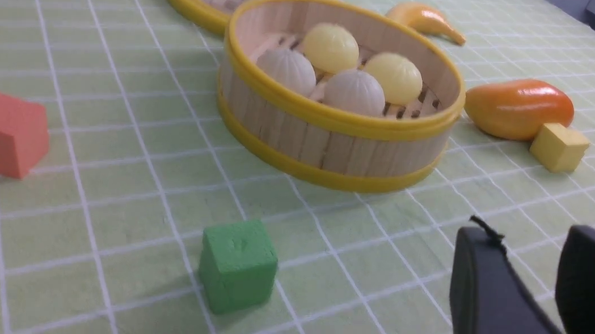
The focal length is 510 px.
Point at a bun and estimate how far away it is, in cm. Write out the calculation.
Position in the image: (354, 90)
Edges: (325, 83), (384, 98)
Size in the image = √((384 - 325)² + (98 - 83)²) = 61 px
True size ≈ 5.0 cm
Distance from the camera = focal length · true size / size in the image = 510 · 5.0 / 61 = 41.8 cm
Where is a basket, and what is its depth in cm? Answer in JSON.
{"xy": [326, 141], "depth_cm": 37.8}
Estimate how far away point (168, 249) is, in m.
0.316
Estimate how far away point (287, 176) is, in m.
0.399
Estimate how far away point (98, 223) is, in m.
0.316
